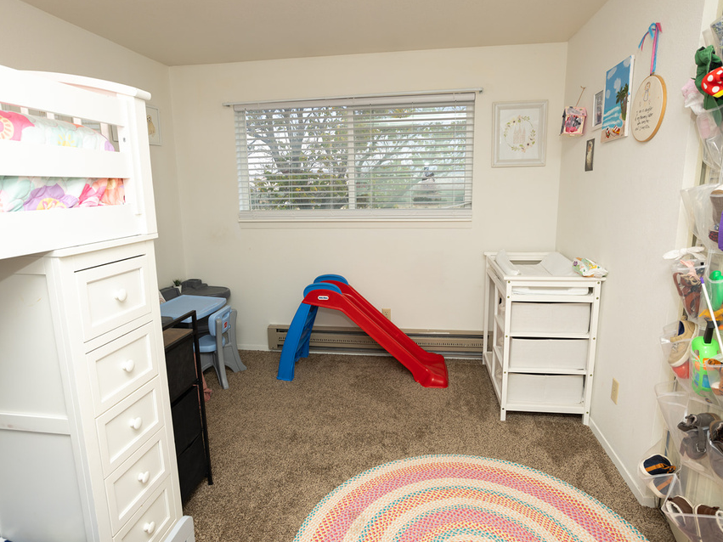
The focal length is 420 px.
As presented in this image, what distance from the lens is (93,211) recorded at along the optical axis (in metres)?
1.16

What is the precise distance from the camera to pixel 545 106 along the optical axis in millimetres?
2994

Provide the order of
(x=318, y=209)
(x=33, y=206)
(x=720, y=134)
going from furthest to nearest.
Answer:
(x=318, y=209)
(x=720, y=134)
(x=33, y=206)

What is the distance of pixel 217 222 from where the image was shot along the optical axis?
353cm

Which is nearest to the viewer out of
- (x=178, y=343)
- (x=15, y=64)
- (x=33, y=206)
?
(x=33, y=206)

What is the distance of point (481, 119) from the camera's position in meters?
3.08

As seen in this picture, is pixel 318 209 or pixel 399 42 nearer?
pixel 399 42

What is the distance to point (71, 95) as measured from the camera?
3.57 feet

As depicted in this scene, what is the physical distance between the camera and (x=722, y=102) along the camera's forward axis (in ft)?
4.17

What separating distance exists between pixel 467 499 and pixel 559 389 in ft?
3.14

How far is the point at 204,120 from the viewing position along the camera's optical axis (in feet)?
11.2

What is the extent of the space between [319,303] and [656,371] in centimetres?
193

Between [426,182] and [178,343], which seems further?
[426,182]

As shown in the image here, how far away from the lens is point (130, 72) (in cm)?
295

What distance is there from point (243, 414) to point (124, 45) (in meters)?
2.59

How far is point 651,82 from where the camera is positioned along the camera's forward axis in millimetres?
1752

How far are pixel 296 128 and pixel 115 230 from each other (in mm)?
2298

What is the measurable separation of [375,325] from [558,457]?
1.32 meters

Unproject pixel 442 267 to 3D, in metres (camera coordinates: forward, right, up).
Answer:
(3.30, 0.64, 0.03)

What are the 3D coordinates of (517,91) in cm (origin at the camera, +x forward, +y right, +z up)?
(301, 113, 129)

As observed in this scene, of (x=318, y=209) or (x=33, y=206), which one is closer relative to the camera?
(x=33, y=206)

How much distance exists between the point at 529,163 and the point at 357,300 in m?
1.61

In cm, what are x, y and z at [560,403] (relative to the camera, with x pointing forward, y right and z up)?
(241, 115, -77)
